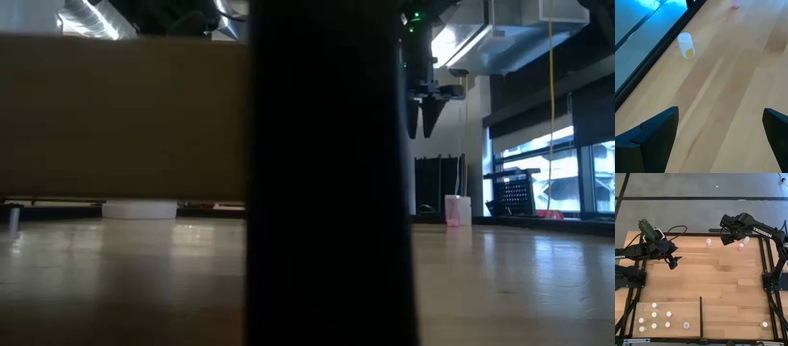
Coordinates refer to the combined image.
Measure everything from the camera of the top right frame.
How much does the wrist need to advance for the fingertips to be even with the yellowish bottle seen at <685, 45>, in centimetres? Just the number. 28.5
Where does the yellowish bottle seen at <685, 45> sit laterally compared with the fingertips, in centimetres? 6.2 left
